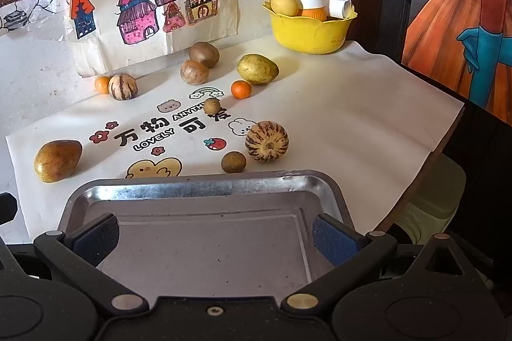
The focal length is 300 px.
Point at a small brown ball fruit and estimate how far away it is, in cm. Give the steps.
Position in the image: (233, 161)
Edge pixels: (221, 162), (247, 162)
Size in the image = 247 - 221 = 26 px
Real size ~ 3.1 cm
Depth = focal length * real size / size in the image = 300 * 3.1 / 26 = 35.8 cm
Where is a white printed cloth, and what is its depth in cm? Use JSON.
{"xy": [352, 108], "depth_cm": 46.0}
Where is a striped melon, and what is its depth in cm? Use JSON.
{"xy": [267, 141], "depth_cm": 35.5}
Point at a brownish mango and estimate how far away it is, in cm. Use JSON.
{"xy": [57, 160], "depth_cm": 34.6}
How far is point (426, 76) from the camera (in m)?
0.719
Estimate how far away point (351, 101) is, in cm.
47.6
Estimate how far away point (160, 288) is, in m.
0.254
